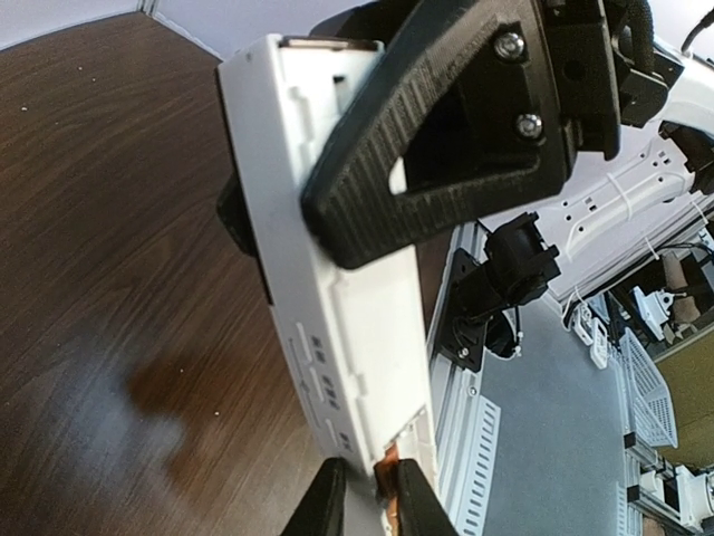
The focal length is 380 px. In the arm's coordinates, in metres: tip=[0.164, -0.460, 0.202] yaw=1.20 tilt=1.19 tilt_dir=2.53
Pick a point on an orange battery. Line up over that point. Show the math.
Orange battery: at (387, 491)
Spot straight below the gripper: (371, 474)
Gap right in the picture ≈ 0.004 m
Gap up in the picture ≈ -0.005 m
Picture right, in the arm's axes = (cos(yaw), sin(yaw)) = (cos(1.20), sin(1.20)) = (0.362, 0.932)
Picture up, in the arm's axes = (-sin(yaw), cos(yaw)) = (-0.932, 0.362)
Move = gap right × picture right + gap up × picture up = 0.004 × (0.362, 0.932) + (-0.005) × (-0.932, 0.362) = (0.006, 0.002) m
Target = tip + move = (0.164, -0.460) + (0.006, 0.002) = (0.170, -0.458) m
Length of the move = √(0.006² + 0.002²) = 0.006 m
Lined up before moving (within 0.02 m)? 0.006 < 0.02, so yes
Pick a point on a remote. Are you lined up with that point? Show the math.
Remote: at (336, 280)
Spot straight below the gripper: (371, 474)
Gap right in the picture ≈ -0.033 m
Gap up in the picture ≈ 0.022 m
Picture right, in the arm's axes = (cos(yaw), sin(yaw)) = (cos(1.20), sin(1.20)) = (0.362, 0.932)
Picture up, in the arm's axes = (-sin(yaw), cos(yaw)) = (-0.932, 0.362)
Move = gap right × picture right + gap up × picture up = -0.033 × (0.362, 0.932) + 0.022 × (-0.932, 0.362) = (-0.032, -0.023) m
Target = tip + move = (0.164, -0.460) + (-0.032, -0.023) = (0.132, -0.483) m
Length of the move = √((-0.032)² + (-0.023)²) = 0.039 m
Lined up (within 0.02 m)? 0.039 ≥ 0.02, so no
